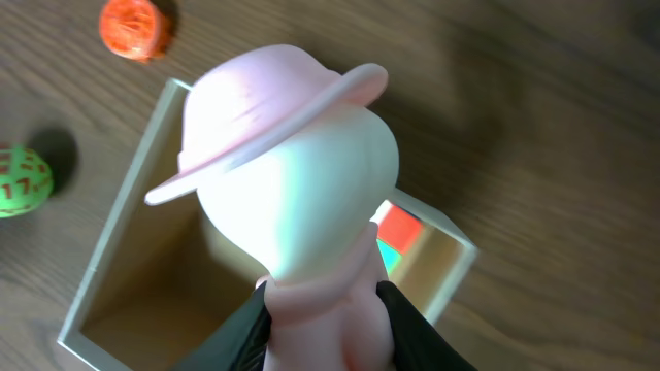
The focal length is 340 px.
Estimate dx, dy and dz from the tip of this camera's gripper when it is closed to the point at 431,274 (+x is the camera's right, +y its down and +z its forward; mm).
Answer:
(62, 19, 102)

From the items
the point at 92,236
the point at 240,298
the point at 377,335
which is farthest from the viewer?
the point at 92,236

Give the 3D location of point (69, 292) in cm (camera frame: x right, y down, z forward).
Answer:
(-26.0, 10.9, 33.4)

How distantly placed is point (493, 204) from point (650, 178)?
0.348ft

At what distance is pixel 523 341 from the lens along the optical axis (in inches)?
10.22

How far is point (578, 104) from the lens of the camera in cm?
24.2

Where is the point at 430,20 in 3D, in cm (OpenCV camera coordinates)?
(8.0, -12.6, 25.6)

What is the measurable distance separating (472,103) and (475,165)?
4.7 centimetres

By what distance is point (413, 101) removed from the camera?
0.263 metres

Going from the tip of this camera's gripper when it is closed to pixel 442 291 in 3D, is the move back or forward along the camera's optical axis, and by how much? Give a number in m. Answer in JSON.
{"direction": "forward", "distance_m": 0.075}

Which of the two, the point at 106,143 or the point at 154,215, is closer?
the point at 154,215

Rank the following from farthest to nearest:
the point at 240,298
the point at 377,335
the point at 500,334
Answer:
the point at 240,298 > the point at 500,334 > the point at 377,335

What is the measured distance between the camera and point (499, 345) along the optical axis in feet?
0.863

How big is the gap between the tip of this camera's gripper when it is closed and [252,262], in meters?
0.214

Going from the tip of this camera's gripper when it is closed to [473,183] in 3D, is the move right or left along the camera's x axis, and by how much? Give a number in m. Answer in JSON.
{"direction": "right", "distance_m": 0.114}

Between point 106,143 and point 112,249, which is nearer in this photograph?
point 112,249

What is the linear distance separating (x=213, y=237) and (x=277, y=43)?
6.98 inches

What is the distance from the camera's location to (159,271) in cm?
28.6

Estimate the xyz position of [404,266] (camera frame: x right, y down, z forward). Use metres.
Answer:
(0.052, 0.056, 0.225)

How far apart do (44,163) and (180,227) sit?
0.151 m

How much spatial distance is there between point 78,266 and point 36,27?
0.772 feet

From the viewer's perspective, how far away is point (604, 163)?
0.241 m

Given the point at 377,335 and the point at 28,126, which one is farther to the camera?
the point at 28,126

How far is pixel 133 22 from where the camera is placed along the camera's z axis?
0.900ft

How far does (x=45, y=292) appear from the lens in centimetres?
33.9

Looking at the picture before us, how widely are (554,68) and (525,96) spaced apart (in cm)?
2.7

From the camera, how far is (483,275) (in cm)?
26.2
